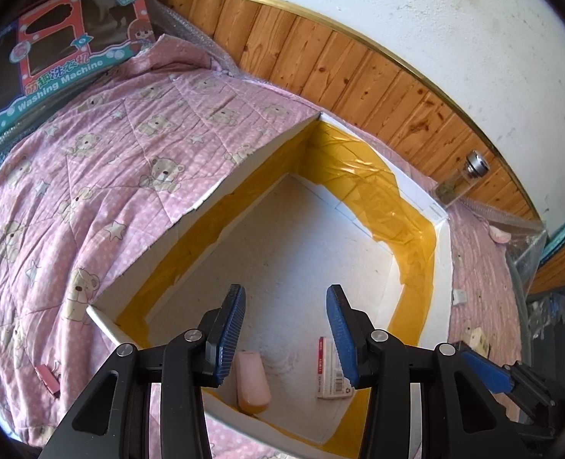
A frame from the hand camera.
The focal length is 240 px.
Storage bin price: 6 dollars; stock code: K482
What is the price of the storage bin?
The storage bin costs 6 dollars.
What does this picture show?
A black gripper reaches toward an open white box with brown tape inside, which holds a pink object and a small white and red item, on a pink patterned cloth.
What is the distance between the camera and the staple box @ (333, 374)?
approx. 21.0cm
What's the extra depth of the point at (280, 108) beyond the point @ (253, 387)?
approx. 31.2cm
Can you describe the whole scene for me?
An open white box lined with strips of brown tape sits on a pink cloth printed with teddy bears and stars, with two small items inside it. Black gripper fingers reach in from the bottom of the view. Behind it are wood panelling and a pale wall, with a shiny metal cylinder off to the right and a colourful printed package at the upper left.
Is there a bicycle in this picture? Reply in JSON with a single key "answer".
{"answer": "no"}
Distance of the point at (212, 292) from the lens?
approx. 22.9cm
